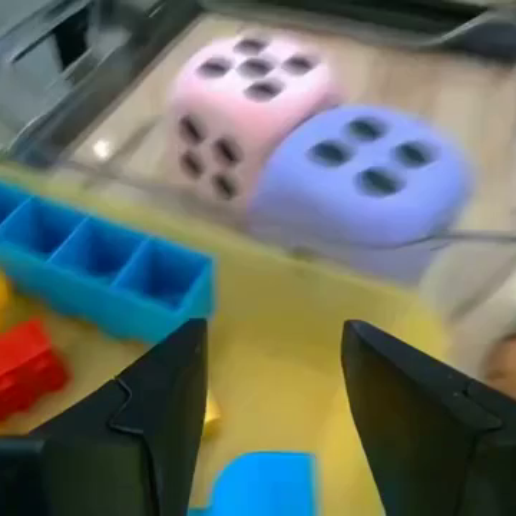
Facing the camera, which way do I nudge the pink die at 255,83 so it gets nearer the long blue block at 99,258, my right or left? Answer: Right.
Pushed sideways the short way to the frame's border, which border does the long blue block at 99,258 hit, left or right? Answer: Left.
